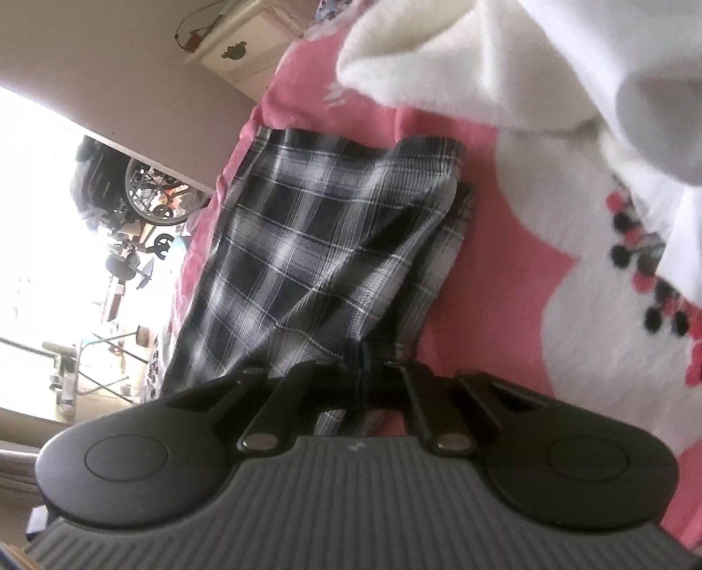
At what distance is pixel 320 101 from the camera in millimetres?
241

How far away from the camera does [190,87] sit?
96.1cm

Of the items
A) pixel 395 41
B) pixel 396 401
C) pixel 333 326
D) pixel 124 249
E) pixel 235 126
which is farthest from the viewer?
pixel 124 249

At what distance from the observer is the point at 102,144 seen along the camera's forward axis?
1.075m

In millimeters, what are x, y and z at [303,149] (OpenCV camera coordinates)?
(-36, -96, 220)

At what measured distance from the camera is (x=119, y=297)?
2.391 metres

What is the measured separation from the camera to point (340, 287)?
16.6cm

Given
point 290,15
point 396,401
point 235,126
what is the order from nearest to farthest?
point 396,401 < point 290,15 < point 235,126

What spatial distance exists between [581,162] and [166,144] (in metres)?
1.299

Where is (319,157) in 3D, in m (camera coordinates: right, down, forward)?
(-0.023, -0.084, 0.207)

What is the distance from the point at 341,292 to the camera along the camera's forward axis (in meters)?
0.166

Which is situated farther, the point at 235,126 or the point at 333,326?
the point at 235,126

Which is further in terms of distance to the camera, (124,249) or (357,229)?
(124,249)

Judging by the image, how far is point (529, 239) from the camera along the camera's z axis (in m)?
0.124

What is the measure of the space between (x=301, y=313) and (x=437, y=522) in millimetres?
148

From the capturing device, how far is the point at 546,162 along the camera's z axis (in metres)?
0.122

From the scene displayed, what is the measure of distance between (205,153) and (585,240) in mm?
1324

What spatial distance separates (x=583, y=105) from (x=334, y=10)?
330 millimetres

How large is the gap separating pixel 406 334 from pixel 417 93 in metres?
0.109

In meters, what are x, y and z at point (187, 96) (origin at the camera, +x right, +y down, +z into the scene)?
(-0.630, -0.706, 0.972)

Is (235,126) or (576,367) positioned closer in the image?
(576,367)

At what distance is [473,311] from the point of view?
133mm

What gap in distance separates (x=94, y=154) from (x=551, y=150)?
1.736 m
